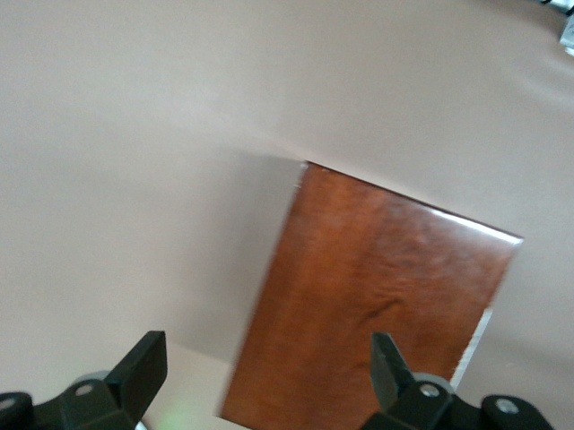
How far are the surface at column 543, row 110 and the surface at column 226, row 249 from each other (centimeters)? About 57.9 centimeters
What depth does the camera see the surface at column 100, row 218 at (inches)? About 25.3 inches
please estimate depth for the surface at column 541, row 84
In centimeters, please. About 55.3 centimeters
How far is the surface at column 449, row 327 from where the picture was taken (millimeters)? About 407 millimeters
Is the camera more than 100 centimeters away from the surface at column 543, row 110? No
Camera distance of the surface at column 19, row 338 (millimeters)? About 691 millimeters
